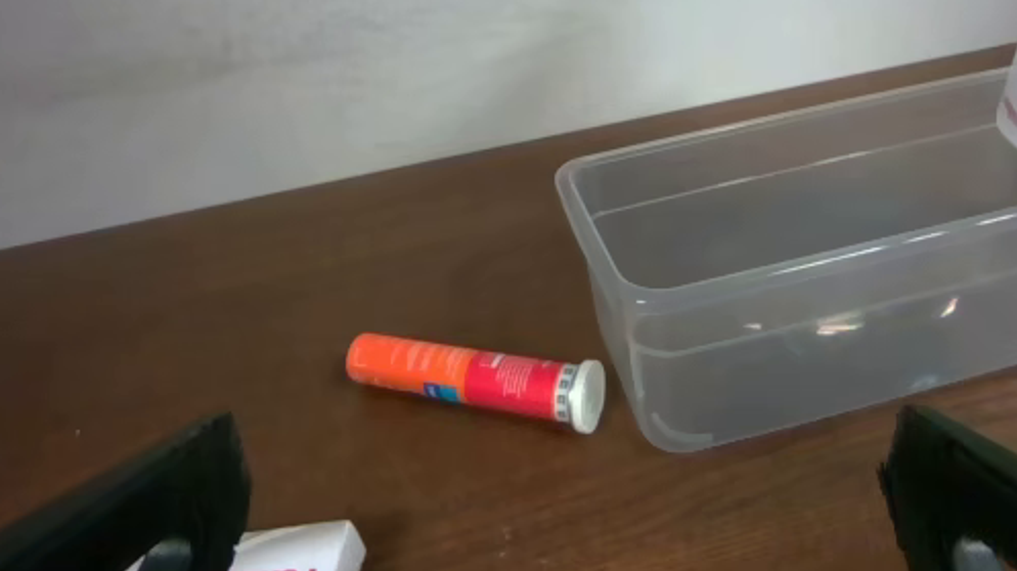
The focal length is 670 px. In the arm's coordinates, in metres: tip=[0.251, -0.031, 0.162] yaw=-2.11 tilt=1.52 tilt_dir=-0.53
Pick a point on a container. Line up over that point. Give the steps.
Container: at (846, 258)
Spot straight below the gripper: below the picture
Gap right in the picture: about 0.099 m
Gap up in the picture: about 0.155 m
Picture right, in the arm's axes = (cos(yaw), sin(yaw)) = (cos(-2.11), sin(-2.11)) = (-0.513, -0.858)
Picture up, in the arm's axes = (-sin(yaw), cos(yaw)) = (0.858, -0.513)
Move = gap right * picture right + gap up * picture up = 0.099 * (-0.513, -0.858) + 0.155 * (0.858, -0.513) = (0.082, -0.164) m
New position = tip + move = (0.251, -0.031) + (0.082, -0.164) = (0.333, -0.195) m
Distance to move = sqrt(0.082^2 + (-0.164)^2) = 0.183 m
Already lined up (within 0.02 m)? 0.183 >= 0.02, so no
